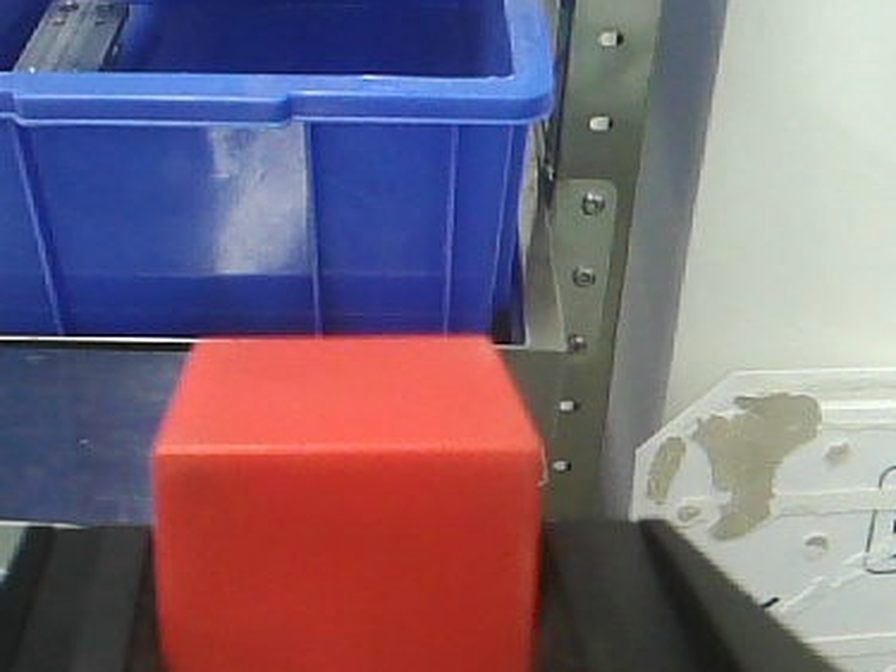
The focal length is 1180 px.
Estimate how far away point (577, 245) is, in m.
0.70
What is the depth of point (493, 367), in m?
0.11
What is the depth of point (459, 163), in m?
0.55
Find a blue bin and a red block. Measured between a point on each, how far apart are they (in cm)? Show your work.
Blue bin: pixel (292, 154), depth ≈ 54.3 cm
Red block: pixel (347, 484), depth ≈ 9.6 cm
Offset in the image plane ≈ 8.0 cm
Depth offset = 54.3 − 9.6 = 44.7 cm
Total distance = √(offset in the image plane² + depth offset²) = √(8.0² + 44.7²) = 45.4 cm
